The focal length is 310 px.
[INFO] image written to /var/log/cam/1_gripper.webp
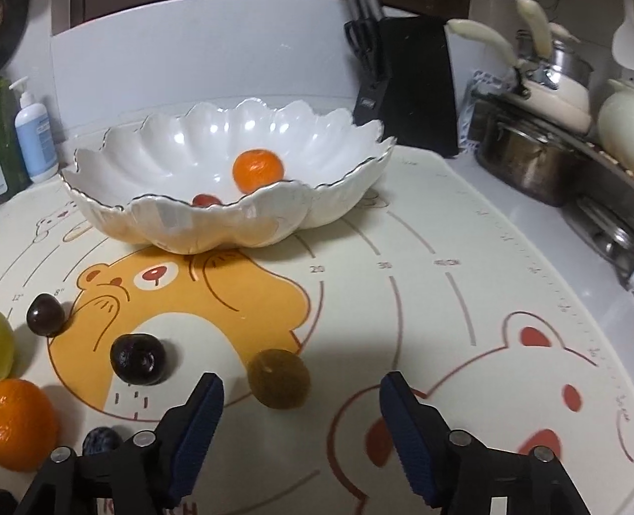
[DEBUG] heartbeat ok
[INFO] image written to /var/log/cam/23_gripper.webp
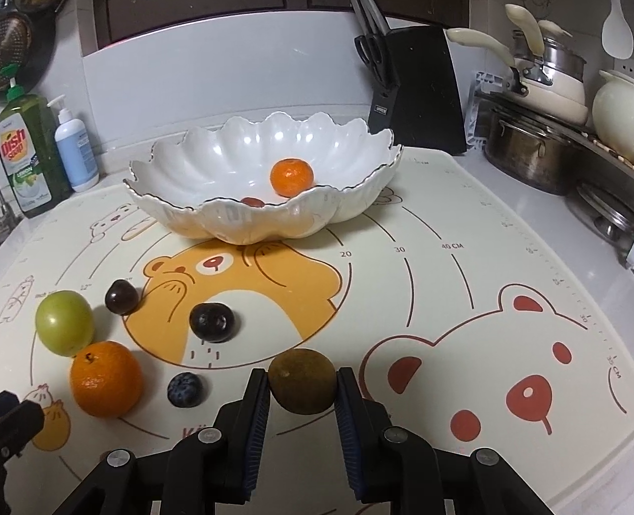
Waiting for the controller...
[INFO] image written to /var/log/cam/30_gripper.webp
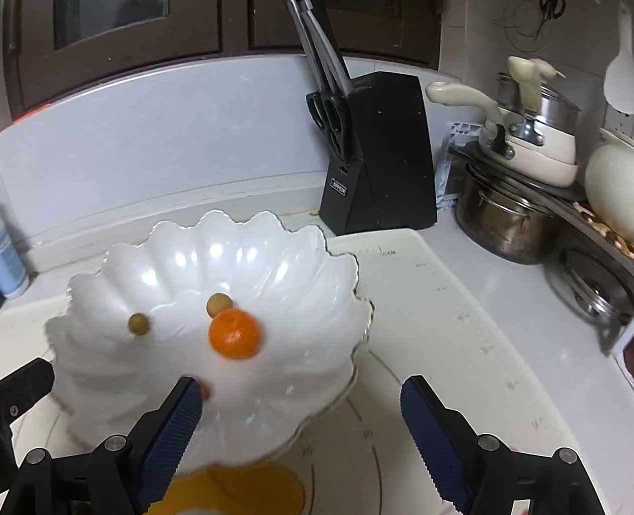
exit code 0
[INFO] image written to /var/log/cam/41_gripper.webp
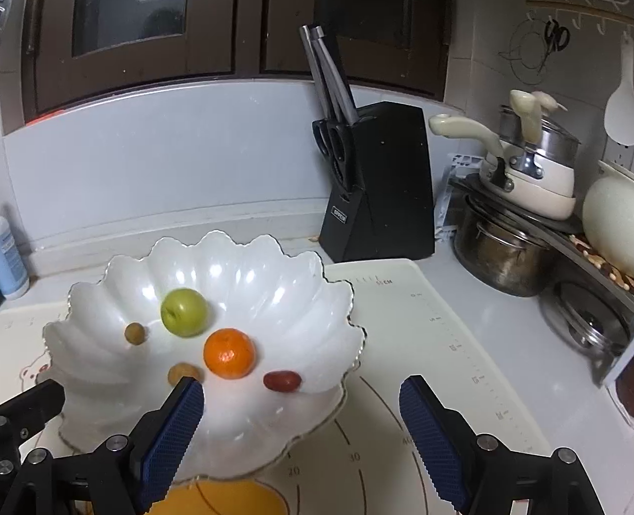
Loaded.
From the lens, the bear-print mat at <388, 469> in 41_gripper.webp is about 7.6in away.
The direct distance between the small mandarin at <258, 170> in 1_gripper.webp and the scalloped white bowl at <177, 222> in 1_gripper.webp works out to 4.7in.
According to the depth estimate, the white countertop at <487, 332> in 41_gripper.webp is 13.5in from the camera.
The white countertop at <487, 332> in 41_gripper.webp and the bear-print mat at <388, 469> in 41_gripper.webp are 9.0in apart.
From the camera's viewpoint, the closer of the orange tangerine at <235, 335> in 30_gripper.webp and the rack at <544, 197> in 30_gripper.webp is the orange tangerine.
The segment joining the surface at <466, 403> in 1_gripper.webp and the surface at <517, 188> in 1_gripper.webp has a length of 16.4in.
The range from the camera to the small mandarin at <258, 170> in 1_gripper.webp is 9.8in.
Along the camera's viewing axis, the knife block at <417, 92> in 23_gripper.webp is 16.3in out.
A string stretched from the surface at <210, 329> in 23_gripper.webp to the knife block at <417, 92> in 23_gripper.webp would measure 17.5in.
